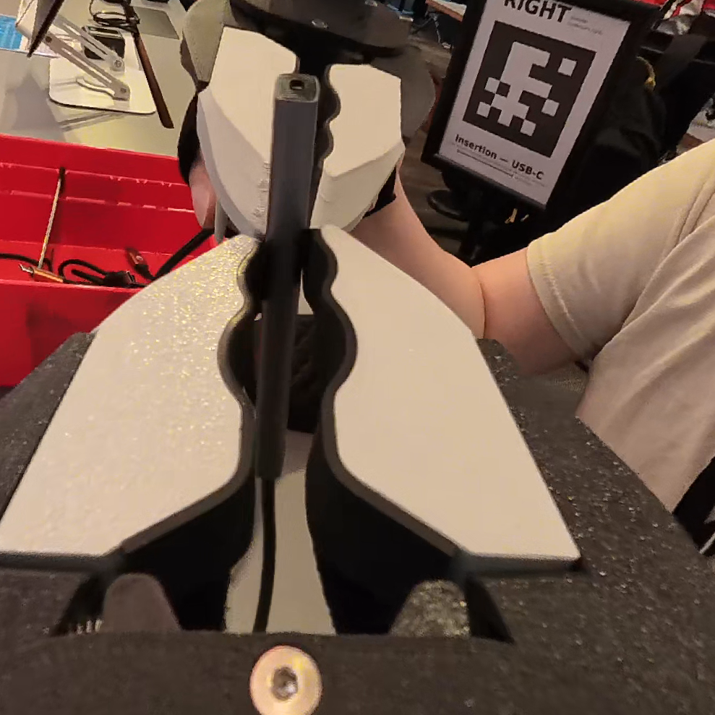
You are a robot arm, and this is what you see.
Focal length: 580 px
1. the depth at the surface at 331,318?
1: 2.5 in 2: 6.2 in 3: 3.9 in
3
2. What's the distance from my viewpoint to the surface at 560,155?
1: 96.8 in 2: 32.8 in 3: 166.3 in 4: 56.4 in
2
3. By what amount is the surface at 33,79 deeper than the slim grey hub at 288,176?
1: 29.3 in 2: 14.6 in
1
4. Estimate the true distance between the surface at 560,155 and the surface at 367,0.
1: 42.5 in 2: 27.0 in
2
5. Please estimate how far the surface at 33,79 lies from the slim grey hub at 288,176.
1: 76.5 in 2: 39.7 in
2
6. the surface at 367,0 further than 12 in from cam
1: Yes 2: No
2
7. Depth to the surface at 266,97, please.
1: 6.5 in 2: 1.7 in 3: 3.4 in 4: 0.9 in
1
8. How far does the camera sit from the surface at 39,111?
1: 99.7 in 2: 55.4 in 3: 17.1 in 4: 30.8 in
4
